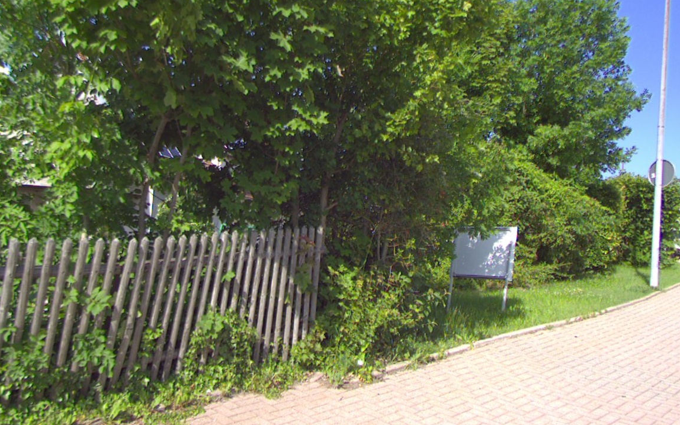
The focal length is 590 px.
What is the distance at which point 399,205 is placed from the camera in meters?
6.15

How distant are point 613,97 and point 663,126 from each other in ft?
4.23

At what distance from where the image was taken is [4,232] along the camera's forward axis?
12.8 ft

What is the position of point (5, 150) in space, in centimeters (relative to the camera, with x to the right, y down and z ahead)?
(-226, -40, 378)

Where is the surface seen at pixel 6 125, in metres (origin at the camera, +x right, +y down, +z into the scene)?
(-2.04, -0.51, 3.43)

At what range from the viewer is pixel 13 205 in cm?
478

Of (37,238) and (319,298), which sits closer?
(37,238)

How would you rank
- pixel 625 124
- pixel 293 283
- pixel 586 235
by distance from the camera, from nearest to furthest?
pixel 293 283
pixel 586 235
pixel 625 124

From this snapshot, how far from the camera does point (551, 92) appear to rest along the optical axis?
50.4 feet

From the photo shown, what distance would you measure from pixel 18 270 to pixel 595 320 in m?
7.72

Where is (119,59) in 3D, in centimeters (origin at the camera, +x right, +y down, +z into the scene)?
(-149, -100, 387)

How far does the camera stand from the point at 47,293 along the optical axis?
11.3ft

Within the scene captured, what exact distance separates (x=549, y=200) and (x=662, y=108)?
3.27 m

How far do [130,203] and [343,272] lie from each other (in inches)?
83.5

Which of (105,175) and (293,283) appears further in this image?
(293,283)

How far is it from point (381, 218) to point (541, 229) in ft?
26.7

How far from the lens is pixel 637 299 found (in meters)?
11.0

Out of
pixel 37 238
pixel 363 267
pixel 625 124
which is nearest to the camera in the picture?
pixel 37 238

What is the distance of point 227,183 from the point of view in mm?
4643

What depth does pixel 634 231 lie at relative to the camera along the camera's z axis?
19.7m

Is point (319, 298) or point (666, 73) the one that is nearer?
point (319, 298)

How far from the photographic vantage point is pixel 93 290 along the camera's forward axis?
3631 mm

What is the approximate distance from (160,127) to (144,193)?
0.52 meters
